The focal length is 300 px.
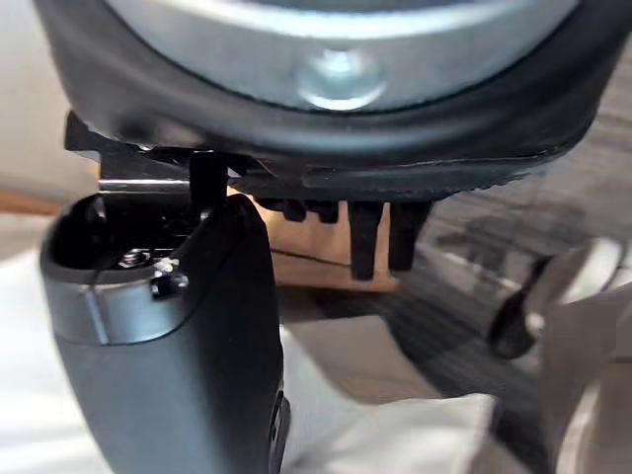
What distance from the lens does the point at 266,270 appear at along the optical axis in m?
0.069

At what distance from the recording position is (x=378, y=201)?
3.14 inches

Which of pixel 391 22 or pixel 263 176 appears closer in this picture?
pixel 391 22

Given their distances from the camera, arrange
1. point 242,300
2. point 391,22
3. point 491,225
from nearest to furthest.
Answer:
point 391,22
point 242,300
point 491,225

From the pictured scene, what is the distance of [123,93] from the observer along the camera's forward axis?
0.044 meters

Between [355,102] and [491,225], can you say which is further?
[491,225]

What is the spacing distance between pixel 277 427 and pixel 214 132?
2.90 inches

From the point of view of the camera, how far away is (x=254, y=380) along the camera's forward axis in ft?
0.212

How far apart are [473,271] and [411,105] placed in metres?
0.639

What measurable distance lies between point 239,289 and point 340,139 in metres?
0.035

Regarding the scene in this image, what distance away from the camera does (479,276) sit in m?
0.602

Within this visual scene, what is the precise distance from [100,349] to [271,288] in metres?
0.034

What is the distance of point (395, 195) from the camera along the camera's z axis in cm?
7.0

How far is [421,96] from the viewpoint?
0.046 metres

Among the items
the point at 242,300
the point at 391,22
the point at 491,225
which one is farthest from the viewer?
the point at 491,225

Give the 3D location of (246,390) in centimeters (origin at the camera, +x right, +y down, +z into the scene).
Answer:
(-1.6, 3.1, 6.2)

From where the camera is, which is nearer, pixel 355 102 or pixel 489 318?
pixel 355 102

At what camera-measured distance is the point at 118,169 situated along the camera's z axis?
5.6 cm

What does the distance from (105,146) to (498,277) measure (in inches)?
26.11

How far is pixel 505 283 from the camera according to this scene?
582 mm

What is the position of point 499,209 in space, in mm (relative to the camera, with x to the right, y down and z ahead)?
(346, -60, 583)

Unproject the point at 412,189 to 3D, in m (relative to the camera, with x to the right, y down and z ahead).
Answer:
(0.019, -0.011, 0.064)
